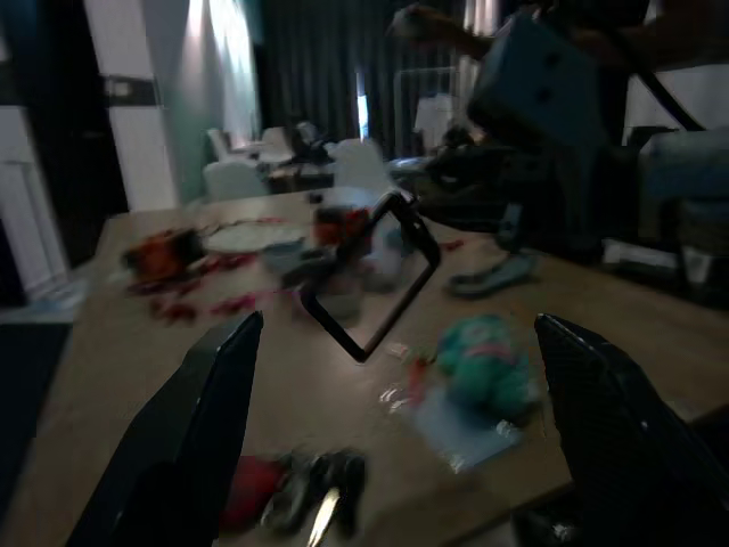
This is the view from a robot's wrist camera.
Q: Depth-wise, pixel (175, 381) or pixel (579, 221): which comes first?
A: pixel (175, 381)
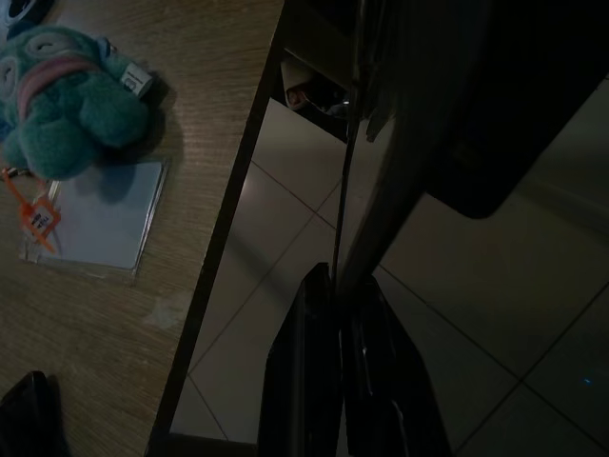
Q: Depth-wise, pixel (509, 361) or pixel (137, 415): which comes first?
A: pixel (137, 415)
